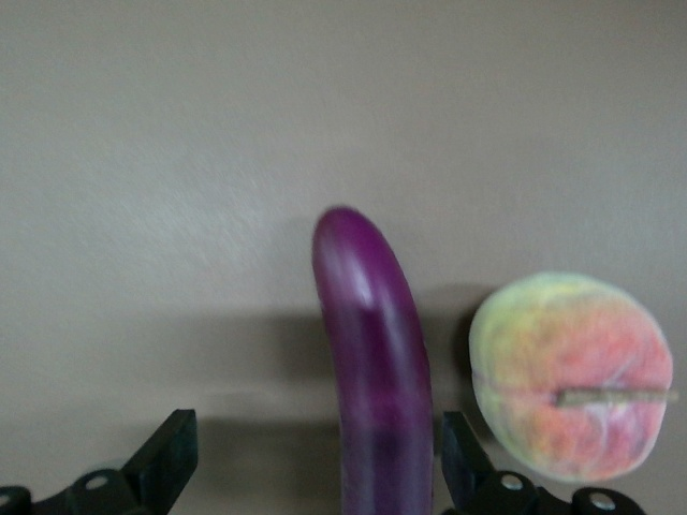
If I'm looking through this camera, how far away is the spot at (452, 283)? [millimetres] 208
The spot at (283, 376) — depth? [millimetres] 195
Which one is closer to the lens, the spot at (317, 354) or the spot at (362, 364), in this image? spot at (362, 364)
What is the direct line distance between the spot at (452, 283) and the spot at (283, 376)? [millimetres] 94
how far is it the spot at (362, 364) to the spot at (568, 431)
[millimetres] 78
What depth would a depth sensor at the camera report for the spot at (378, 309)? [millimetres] 163
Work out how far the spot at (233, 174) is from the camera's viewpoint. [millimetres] 194
